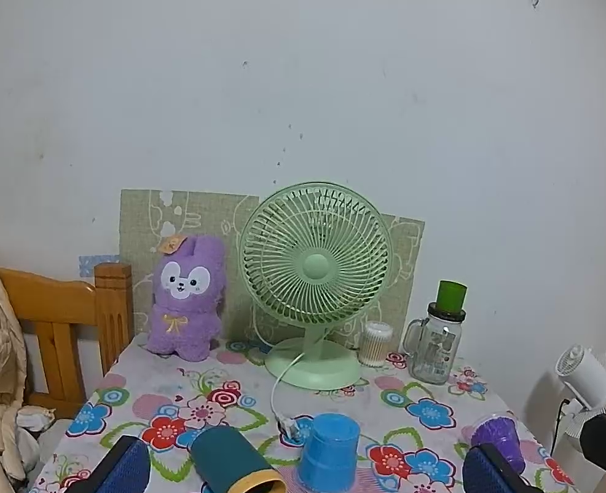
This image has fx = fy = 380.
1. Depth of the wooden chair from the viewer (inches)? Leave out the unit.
26.2
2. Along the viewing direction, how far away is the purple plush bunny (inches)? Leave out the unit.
24.6
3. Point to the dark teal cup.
x=236, y=473
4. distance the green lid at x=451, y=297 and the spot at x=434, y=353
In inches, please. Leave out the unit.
4.2
